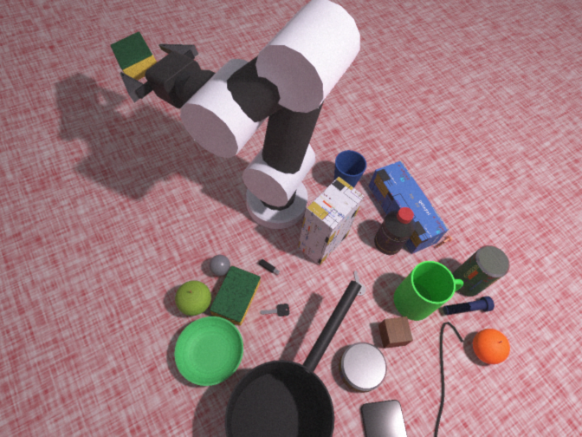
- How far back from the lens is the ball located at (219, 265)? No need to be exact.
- 82 cm
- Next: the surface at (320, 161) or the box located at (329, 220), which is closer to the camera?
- the box located at (329, 220)
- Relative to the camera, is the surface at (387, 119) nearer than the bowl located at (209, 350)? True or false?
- false
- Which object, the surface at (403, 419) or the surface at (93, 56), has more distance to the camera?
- the surface at (93, 56)
